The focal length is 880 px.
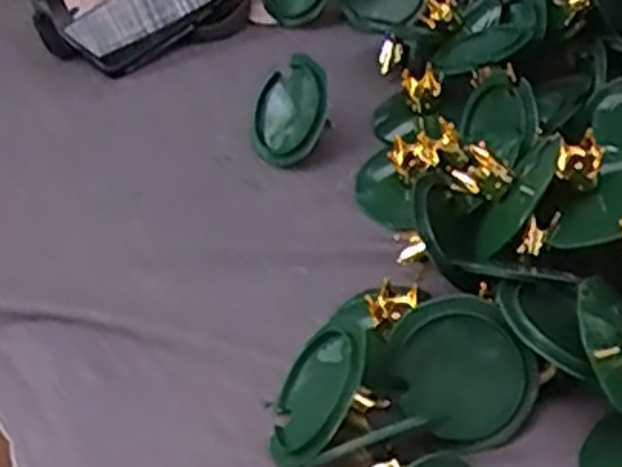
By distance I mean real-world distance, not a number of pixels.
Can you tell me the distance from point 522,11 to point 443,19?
0.061 metres

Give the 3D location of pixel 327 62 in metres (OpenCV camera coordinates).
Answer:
(0.013, -0.135, 0.692)

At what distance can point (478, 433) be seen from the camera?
41.9 cm

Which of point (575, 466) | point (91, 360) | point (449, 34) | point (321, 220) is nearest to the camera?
point (575, 466)

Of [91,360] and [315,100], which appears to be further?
[315,100]

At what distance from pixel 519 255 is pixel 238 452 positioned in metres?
0.179

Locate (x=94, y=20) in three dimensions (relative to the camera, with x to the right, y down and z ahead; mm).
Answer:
(-193, -189, 785)

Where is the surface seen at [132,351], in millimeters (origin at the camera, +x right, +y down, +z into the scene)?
(-95, 63, 472)

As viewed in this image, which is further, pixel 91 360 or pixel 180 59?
pixel 180 59

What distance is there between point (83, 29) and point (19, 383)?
0.389m

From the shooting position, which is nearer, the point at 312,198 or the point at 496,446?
the point at 496,446

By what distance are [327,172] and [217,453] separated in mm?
223

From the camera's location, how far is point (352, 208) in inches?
22.58

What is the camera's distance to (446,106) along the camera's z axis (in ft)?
1.998

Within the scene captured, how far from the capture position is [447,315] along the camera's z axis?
420mm

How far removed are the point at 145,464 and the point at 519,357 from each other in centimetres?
19.4

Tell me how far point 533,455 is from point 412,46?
38.1cm

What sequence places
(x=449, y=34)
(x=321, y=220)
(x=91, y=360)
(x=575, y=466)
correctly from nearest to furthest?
(x=575, y=466)
(x=91, y=360)
(x=321, y=220)
(x=449, y=34)

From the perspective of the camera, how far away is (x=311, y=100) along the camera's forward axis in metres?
0.589

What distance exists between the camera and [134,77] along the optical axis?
28.50 inches

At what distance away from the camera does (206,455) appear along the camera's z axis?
0.439m

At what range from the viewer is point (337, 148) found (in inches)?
23.81

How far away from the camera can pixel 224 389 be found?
459 mm
